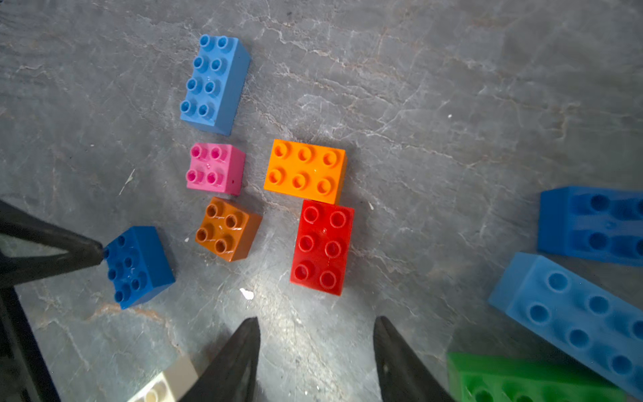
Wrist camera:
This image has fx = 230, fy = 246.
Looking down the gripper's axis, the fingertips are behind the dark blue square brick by 6.2 cm.
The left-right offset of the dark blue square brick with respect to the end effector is 12.8 cm left.
